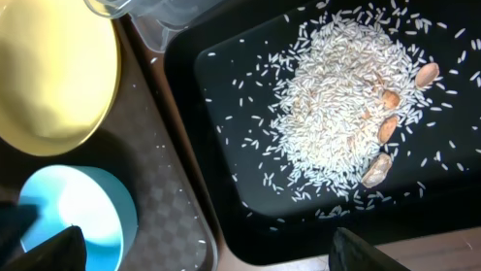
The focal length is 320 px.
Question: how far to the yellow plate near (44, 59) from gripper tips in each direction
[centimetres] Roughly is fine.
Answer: left by 17 centimetres; up by 1 centimetre; forward by 25 centimetres

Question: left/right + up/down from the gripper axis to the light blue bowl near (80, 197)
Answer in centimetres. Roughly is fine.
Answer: left by 12 centimetres; down by 11 centimetres

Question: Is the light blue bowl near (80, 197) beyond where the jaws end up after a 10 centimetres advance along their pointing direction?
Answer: yep

